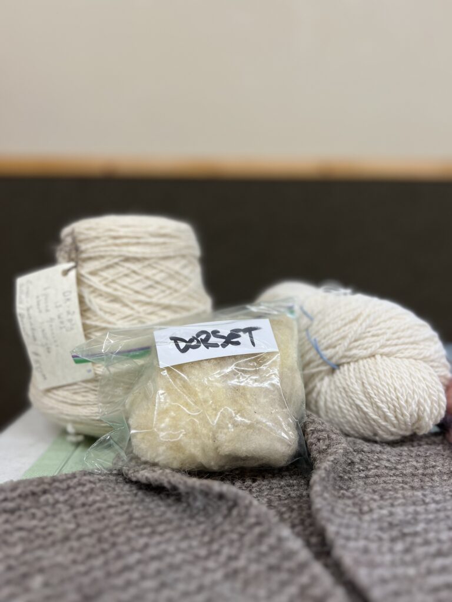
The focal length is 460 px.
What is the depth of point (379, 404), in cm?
34.5
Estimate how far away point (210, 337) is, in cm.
33.6
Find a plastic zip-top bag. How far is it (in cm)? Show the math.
Pixel: (202, 392)
Endpoints: (100, 404), (301, 379)
Size in the image = √((301 - 100)² + (404 - 379)²) = 203 px
Actual size ≈ 14.3 cm
Distance = focal length × actual size / size in the image = 460 × 14.3 / 203 = 32.4 cm
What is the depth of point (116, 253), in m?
0.380
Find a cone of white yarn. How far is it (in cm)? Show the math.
Pixel: (123, 294)
Endpoints: (57, 421), (160, 218)
Size in the image = √((160 - 57)² + (421 - 218)²) = 228 px
Actual size ≈ 19.2 cm
Distance = focal length × actual size / size in the image = 460 × 19.2 / 228 = 38.7 cm
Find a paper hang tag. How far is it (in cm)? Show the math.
Pixel: (52, 324)
Endpoints: (45, 270), (59, 385)
Size in the image = √((59 - 45)² + (385 - 270)²) = 116 px
Actual size ≈ 9.7 cm
Distance = focal length × actual size / size in the image = 460 × 9.7 / 116 = 38.5 cm
